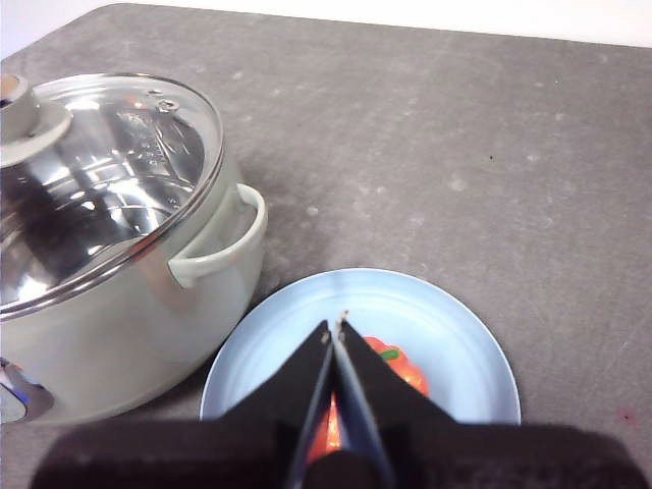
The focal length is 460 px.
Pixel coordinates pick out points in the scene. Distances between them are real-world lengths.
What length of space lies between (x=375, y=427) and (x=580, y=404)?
281 mm

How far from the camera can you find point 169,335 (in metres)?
0.279

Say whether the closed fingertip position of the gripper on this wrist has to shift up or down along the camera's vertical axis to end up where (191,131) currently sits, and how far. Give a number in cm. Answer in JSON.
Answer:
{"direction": "up", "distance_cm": 10.8}

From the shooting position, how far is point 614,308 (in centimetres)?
34.4

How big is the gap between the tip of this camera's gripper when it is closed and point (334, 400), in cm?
1.9

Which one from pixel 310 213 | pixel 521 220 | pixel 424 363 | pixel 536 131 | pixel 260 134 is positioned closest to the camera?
pixel 424 363

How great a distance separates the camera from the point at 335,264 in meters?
0.401

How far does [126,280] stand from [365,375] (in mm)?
184

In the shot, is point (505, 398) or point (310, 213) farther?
point (310, 213)

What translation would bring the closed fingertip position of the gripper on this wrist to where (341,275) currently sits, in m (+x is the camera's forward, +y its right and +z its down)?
(0.228, 0.006, 0.000)

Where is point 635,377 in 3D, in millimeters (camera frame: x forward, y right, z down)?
(308, 201, 90)

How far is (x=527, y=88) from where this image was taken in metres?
0.555

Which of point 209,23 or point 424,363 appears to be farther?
point 209,23

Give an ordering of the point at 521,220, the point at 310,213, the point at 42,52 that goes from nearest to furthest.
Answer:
the point at 521,220 → the point at 310,213 → the point at 42,52

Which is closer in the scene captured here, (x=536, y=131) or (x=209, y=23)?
(x=536, y=131)

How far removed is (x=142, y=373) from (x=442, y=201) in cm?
29.7

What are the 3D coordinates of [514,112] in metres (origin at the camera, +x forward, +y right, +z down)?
(0.523, 0.205, -0.148)

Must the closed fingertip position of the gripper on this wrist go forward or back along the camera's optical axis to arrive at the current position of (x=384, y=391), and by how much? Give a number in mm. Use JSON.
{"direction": "back", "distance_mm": 45}

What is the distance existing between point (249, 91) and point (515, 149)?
13.80 inches

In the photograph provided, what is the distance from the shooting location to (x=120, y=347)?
10.16 inches

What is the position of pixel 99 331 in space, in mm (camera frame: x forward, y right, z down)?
(243, -124, 47)

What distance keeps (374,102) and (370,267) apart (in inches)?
10.35

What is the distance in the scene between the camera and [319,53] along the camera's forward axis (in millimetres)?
674

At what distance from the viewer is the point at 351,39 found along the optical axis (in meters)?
0.696

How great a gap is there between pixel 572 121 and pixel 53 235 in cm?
51.5

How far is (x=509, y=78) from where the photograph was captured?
0.572 metres

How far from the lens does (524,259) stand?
383 mm
